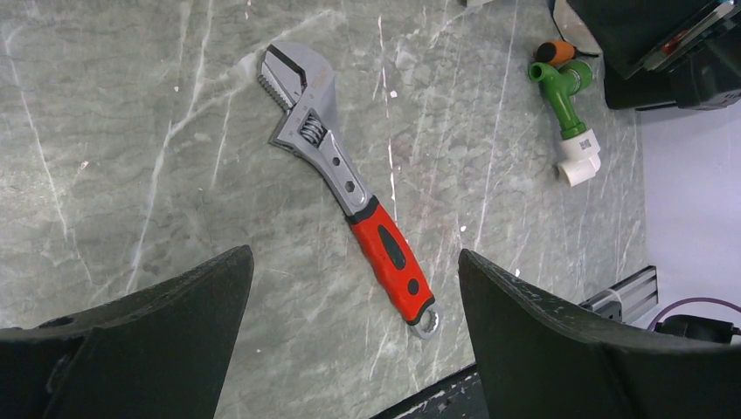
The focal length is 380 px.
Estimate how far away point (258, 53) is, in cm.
24.2
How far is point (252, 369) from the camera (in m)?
0.238
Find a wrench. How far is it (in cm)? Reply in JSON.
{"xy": [297, 74], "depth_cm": 24.2}
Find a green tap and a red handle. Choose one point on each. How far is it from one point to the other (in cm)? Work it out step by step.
Green tap: pixel (564, 80), depth ≈ 43.6 cm
Red handle: pixel (384, 246), depth ≈ 28.4 cm
Gap in the image plane ≈ 28.0 cm
Depth gap = 43.6 - 28.4 = 15.2 cm
Distance = √(gap in the image plane² + depth gap²) = √(28.0² + 15.2²) = 31.9 cm
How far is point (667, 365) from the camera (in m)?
0.046
